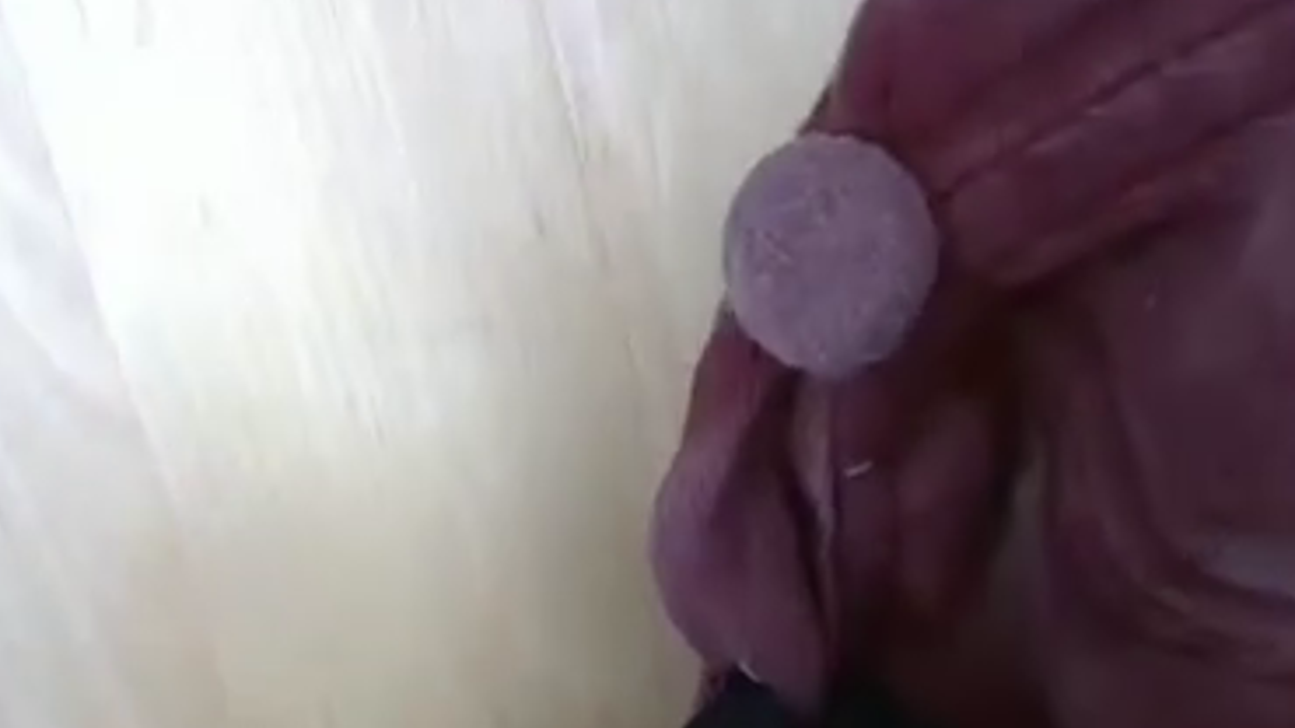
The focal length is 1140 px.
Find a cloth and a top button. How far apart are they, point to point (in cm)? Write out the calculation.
Cloth: at (1282, 516), depth ~ 9.2 cm
Top button: at (831, 225), depth ~ 8.7 cm
Gap in the image plane ~ 4.4 cm
Depth gap = 9.2 - 8.7 = 0.5 cm
Total distance = sqrt(gap in the image plane**2 + depth gap**2) = sqrt(4.4**2 + 0.5**2) = 4.4 cm
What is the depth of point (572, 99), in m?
0.087
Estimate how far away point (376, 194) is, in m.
0.087
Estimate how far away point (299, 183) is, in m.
0.087
